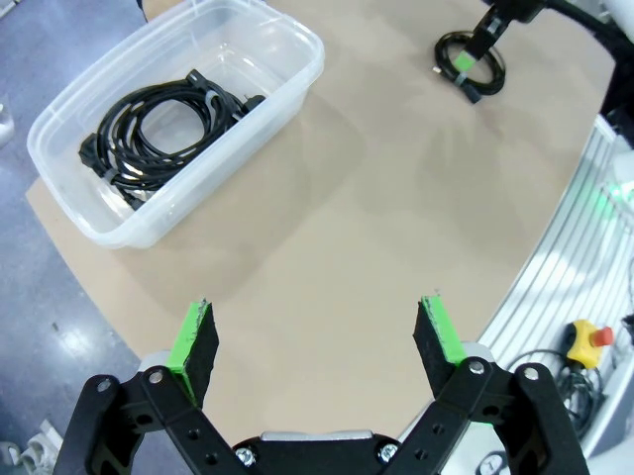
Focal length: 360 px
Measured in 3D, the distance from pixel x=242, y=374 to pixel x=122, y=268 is 195 millimetres.
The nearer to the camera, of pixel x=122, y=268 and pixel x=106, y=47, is pixel x=122, y=268.
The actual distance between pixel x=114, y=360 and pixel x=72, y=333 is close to 222 millimetres.
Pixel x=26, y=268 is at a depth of 1215 millimetres.
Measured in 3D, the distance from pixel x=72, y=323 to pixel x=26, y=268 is 366 millimetres.
